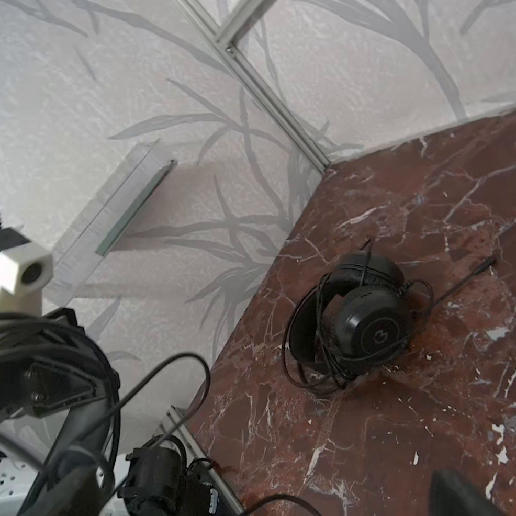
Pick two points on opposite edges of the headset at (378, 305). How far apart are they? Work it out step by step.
Real size ≈ 13.4 cm
Endpoints: (337, 263), (410, 338)
Size in pixels = √((410 − 337)² + (338 − 263)²) = 105 px
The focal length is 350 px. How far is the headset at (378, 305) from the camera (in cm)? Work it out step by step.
Depth = focal length × real size ÷ size in pixels = 350 × 13.4 ÷ 105 = 44.7 cm
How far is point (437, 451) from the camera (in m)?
0.374
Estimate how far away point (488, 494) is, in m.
0.322
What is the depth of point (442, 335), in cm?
44.1
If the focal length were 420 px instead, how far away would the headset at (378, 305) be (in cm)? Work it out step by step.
Depth = focal length × real size ÷ size in pixels = 420 × 13.4 ÷ 105 = 53.6 cm
